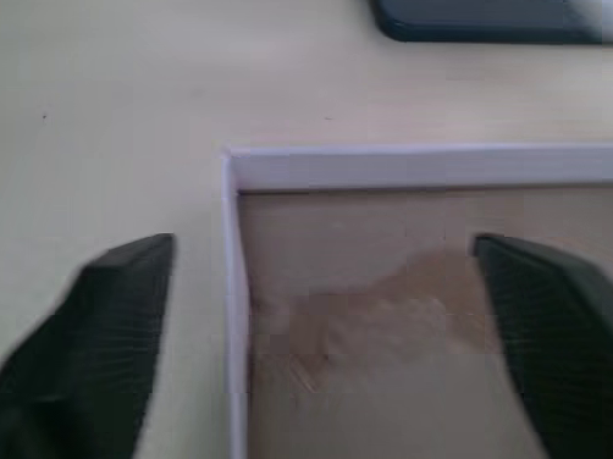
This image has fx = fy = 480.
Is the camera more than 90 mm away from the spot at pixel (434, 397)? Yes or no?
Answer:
Yes.
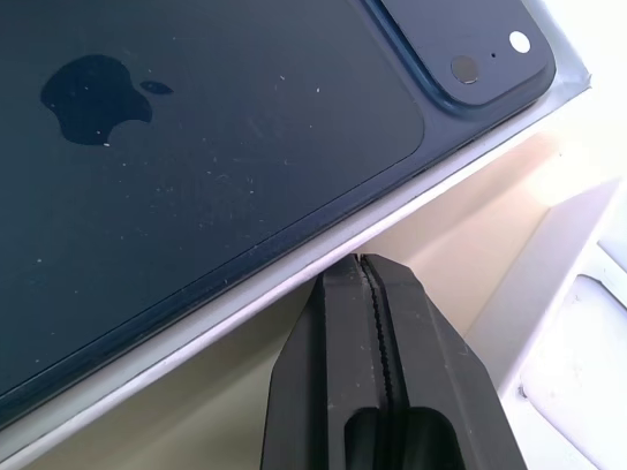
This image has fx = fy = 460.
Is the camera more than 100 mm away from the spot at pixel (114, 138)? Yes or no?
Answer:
No.
